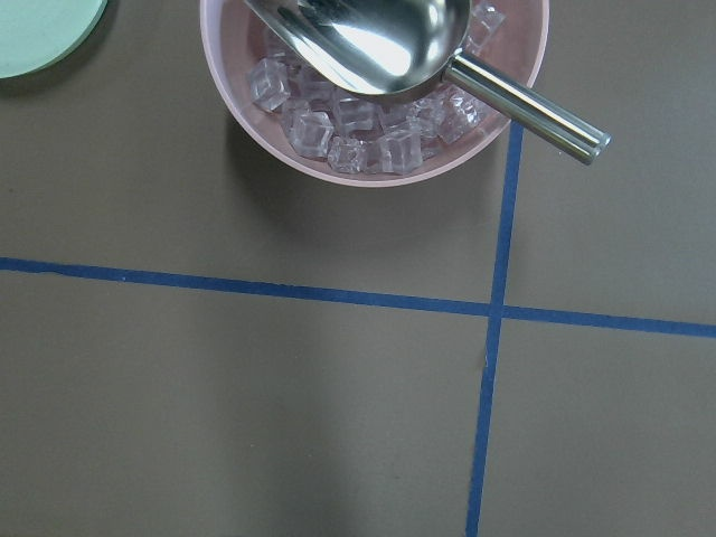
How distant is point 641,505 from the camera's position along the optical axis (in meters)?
0.407

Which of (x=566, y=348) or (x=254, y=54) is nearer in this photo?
(x=254, y=54)

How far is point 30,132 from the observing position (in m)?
0.395

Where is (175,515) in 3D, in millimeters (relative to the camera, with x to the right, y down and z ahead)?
(-146, 197, 409)

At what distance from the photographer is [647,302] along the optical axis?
1.310 feet

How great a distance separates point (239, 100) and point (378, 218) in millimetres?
135

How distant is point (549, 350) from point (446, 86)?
0.214 m

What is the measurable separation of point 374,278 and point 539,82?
194mm

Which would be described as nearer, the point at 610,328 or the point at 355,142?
the point at 355,142

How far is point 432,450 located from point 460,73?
278 millimetres

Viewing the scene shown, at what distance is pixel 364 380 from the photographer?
1.322 ft

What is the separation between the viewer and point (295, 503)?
40.8 cm

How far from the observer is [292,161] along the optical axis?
302 mm

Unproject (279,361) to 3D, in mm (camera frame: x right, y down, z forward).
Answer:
(-63, 74, 403)

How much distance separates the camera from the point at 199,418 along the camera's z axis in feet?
1.329

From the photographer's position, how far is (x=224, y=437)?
406 millimetres

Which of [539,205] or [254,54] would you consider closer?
[254,54]

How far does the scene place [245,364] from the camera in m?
0.403

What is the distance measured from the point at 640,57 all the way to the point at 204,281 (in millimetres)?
374

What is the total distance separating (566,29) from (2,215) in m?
0.454

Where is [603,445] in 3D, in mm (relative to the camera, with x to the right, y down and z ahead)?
(191, 140, 405)
